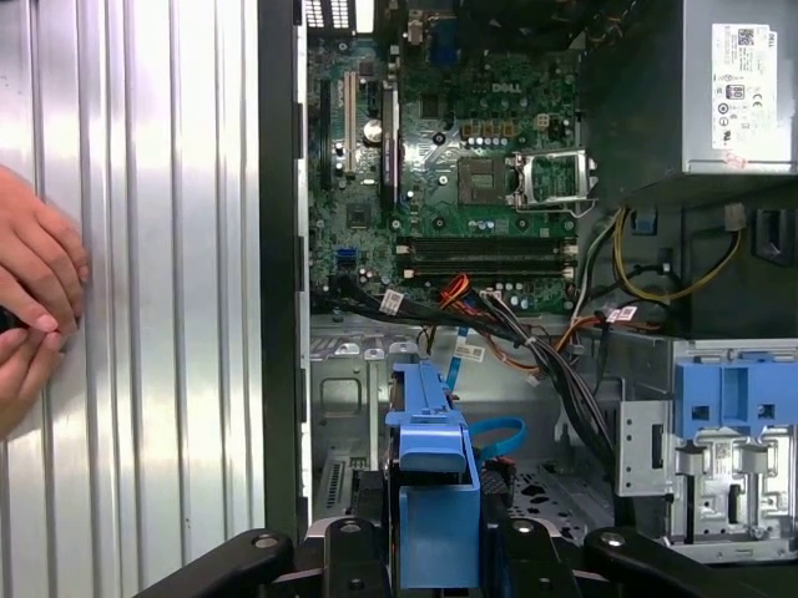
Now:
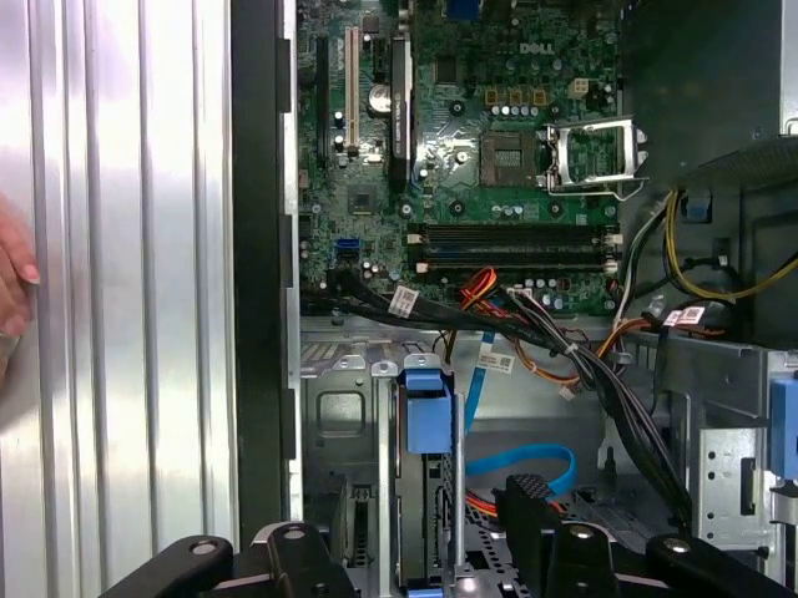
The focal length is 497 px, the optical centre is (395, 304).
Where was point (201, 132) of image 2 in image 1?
[222, 158]
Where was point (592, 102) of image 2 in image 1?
[554, 133]
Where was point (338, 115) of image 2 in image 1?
[338, 145]
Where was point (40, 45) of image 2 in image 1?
[88, 86]
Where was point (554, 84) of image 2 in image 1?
[521, 117]
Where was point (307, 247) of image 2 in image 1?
[312, 256]
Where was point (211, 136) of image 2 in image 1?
[230, 162]
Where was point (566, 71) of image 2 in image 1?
[531, 107]
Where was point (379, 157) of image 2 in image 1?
[373, 180]
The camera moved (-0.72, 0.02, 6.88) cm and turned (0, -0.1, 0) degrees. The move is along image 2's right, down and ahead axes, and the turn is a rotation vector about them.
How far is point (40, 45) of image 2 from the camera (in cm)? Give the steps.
In image 1: (88, 86)
Lens distortion: small
With the camera's turn undone = (88, 86) rotated by (0, 0.1, 0) degrees = (89, 86)
Parallax in x = 89 - 40 = 49 px
Pixels from centre = 89 - 395 = -306 px
Depth = (focal length × move right - pixels from centre × move ahead) / parallax = (497 × (-0.72) - (-306) × 6.88) / 49 = (-357.84 - (-2105.28)) / 49 = 1747.44 / 49 = 35.7 cm
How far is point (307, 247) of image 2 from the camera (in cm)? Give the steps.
In image 1: (312, 256)
Lens distortion: small
With the camera's turn undone = (312, 256) rotated by (0, 0.1, 0) degrees = (313, 256)
Parallax in y = 256 - 247 = 9 px, too small to triangulate
Depth by eye ≈ 36.0 cm
